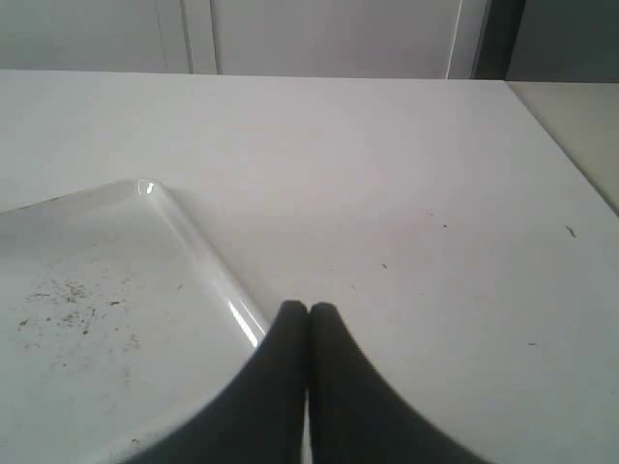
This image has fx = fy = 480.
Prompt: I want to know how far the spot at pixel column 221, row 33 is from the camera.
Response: Approximately 92.6 cm.

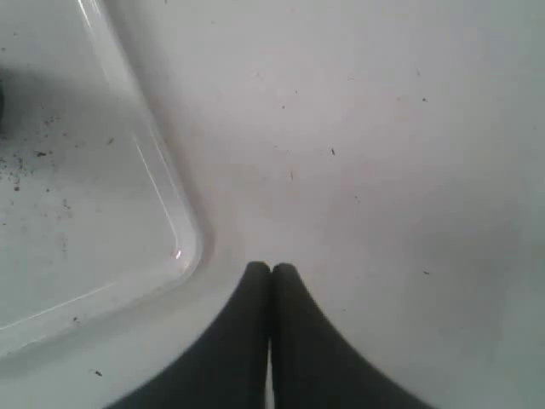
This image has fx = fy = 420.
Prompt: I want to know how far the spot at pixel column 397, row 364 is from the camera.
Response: Approximately 30.2 cm.

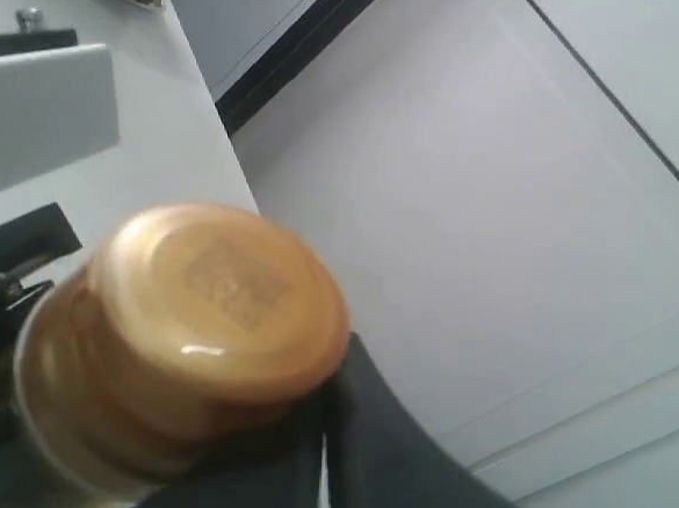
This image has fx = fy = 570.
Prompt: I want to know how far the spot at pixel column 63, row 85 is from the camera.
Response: Approximately 11.9 cm.

